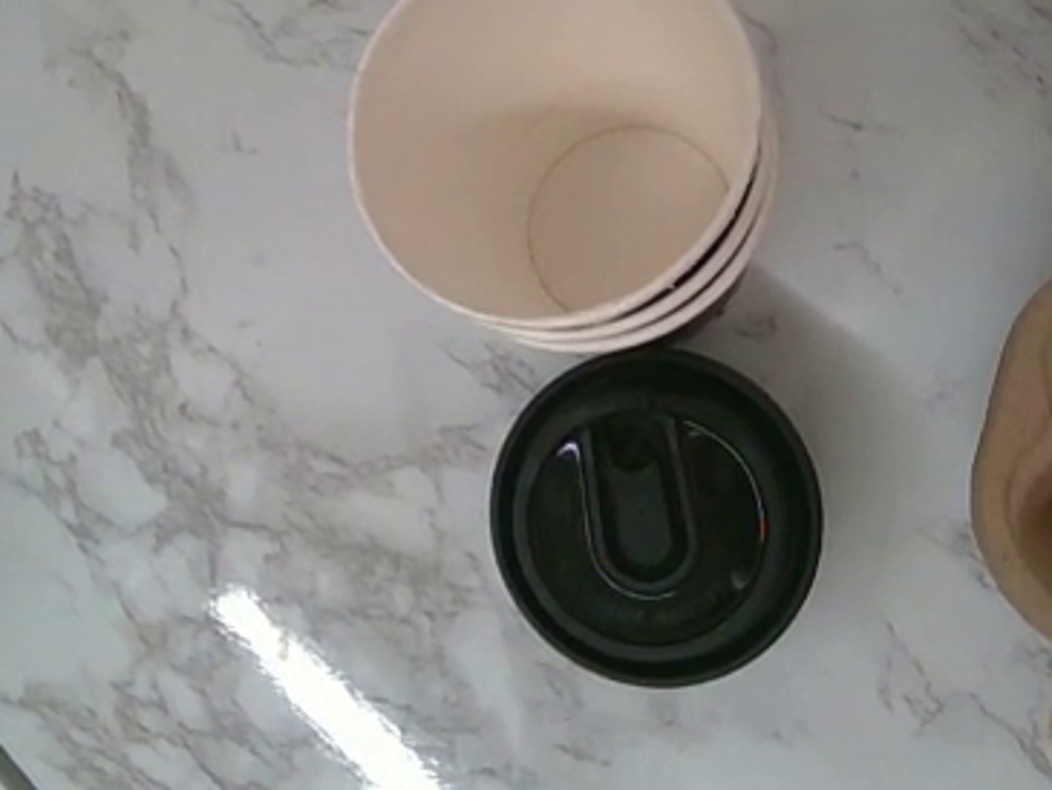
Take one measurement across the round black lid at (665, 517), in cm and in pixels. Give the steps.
Actual span ≈ 8.7 cm
Edges: (493, 552), (818, 487)
Span in the image = √((818 - 493)² + (552 - 487)²) = 331 px
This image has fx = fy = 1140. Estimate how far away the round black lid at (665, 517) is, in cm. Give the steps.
Distance from the camera = focal length · actual span / span in the image = 1140 · 8.7 / 331 = 30.0 cm
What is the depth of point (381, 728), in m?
0.359
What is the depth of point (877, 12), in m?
0.364
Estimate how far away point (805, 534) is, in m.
0.288
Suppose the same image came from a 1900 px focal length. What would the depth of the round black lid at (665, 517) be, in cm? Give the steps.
Distance from the camera = focal length · actual span / span in the image = 1900 · 8.7 / 331 = 49.9 cm
